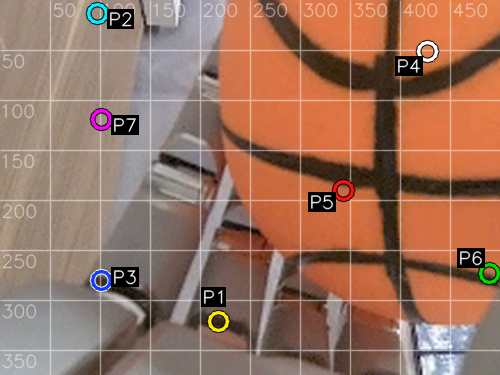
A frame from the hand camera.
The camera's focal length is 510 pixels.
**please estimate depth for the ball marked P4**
about 0.088 meters

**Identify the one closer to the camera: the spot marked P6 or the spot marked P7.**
the spot marked P6

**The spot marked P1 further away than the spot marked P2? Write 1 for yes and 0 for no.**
0

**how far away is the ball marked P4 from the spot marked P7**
about 0.504 meters

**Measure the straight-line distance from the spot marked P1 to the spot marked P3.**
about 0.027 meters

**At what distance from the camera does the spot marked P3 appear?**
about 0.101 meters

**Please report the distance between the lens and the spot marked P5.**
about 0.103 meters

